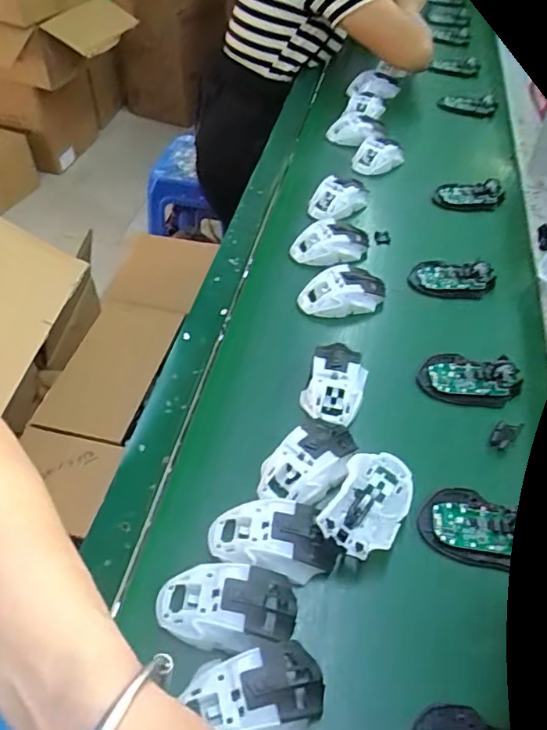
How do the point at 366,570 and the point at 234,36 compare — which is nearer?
the point at 366,570

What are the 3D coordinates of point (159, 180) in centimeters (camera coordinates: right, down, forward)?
(-30.9, -49.7, 147.8)

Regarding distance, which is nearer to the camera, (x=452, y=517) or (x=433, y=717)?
(x=433, y=717)

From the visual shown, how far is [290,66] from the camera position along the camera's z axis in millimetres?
1141

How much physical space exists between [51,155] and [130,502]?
1911mm

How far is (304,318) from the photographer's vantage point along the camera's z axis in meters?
0.710

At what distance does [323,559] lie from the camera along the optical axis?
1.600 feet

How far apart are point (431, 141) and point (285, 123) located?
0.899ft

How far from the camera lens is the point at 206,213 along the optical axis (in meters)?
1.791

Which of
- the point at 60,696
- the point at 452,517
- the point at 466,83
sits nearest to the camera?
the point at 60,696

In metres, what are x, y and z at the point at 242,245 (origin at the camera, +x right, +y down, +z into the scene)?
(-0.044, -0.172, 0.789)

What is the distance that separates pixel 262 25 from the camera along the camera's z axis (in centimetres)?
107.0

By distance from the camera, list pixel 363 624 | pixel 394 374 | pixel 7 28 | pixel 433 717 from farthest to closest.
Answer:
pixel 7 28
pixel 394 374
pixel 363 624
pixel 433 717

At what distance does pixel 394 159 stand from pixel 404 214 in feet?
0.445

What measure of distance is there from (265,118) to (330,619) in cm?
108.8

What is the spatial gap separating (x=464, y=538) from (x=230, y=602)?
8.87 inches

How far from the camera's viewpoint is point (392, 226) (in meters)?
0.818

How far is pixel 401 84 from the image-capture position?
1.116 m

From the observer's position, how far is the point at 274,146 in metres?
0.981

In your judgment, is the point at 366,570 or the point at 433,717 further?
the point at 366,570

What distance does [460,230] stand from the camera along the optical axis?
2.753ft

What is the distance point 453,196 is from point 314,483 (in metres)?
0.576

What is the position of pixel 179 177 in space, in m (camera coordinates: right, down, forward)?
(-0.244, -0.487, 1.418)
